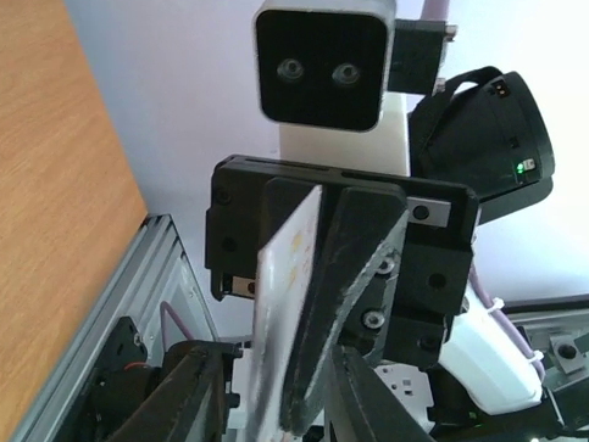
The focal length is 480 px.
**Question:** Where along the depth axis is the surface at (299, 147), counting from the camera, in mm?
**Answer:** The camera is 189 mm from the surface at (299, 147).

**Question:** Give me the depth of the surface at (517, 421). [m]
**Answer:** It's 0.426 m away.

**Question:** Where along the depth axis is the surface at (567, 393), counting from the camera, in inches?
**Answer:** About 20.5 in.

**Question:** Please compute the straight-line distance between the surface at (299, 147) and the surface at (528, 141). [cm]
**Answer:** Best guess: 11.2 cm.

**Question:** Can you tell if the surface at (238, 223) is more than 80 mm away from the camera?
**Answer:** yes

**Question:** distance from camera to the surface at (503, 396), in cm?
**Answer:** I'd estimate 41.3 cm.

